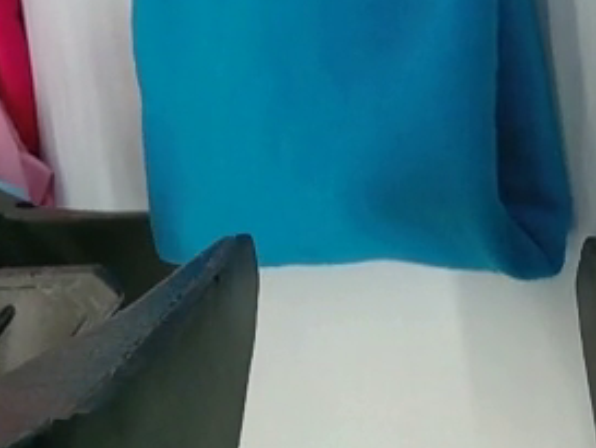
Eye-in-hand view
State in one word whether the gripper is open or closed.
Open
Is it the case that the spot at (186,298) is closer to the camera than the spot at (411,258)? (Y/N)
Y.
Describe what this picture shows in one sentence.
A blue cloth lies on a white surface between dark gripper fingers, with some red and pink material at the left edge.
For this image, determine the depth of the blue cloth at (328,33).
7.3 inches.
